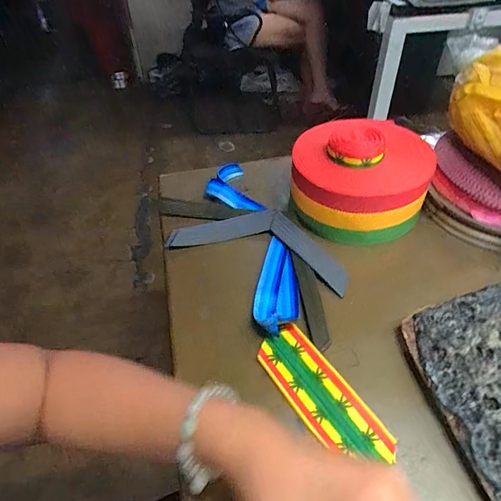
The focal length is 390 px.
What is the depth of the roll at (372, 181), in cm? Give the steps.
Edges: (291, 170), (435, 170)
Physical size ≈ 18.3 cm
Size in the image = 435 - 291 = 144 px
Distance from the camera = focal length · physical size / size in the image = 390 · 18.3 / 144 = 49.6 cm
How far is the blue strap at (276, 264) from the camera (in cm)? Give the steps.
Edges: (224, 164), (285, 323)
Physical size ≈ 21.5 cm
Size in the image = √((285 - 224)² + (323 - 164)²) = 170 px
Distance from the camera = focal length · physical size / size in the image = 390 · 21.5 / 170 = 49.3 cm
